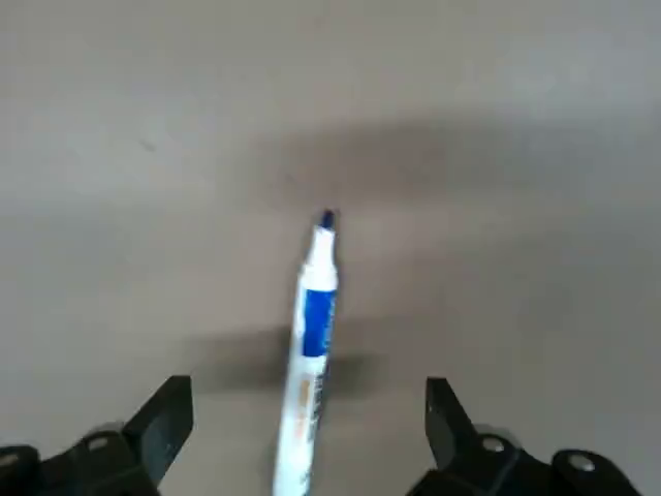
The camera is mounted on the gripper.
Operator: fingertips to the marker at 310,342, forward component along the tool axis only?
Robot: About 10 mm along the axis.
